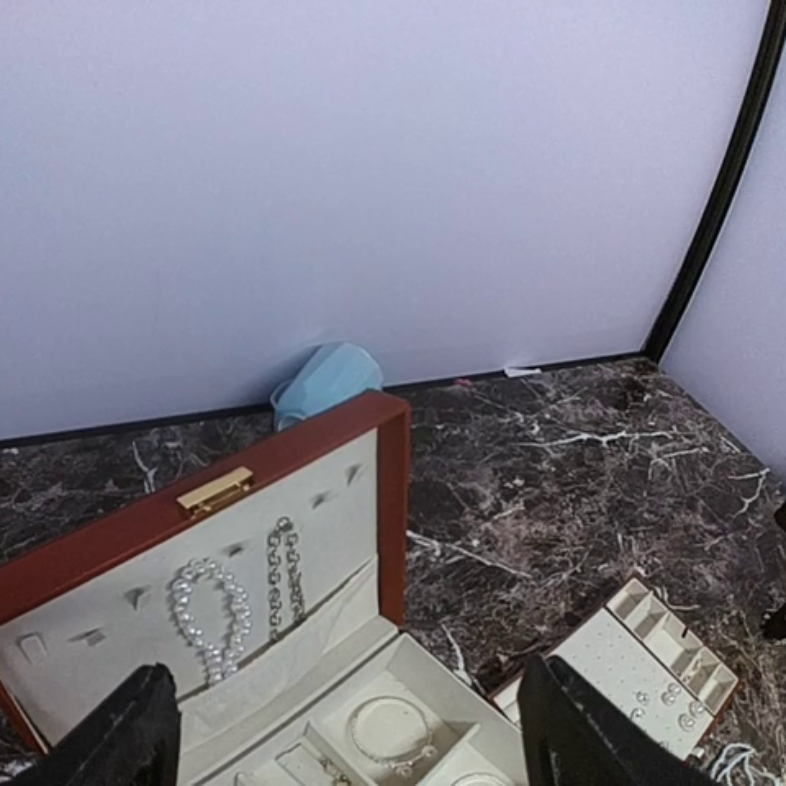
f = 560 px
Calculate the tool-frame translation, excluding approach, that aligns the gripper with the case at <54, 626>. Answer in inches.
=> left 4.4 inches, then down 2.8 inches
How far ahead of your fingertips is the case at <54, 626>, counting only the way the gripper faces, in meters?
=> approx. 0.071 meters
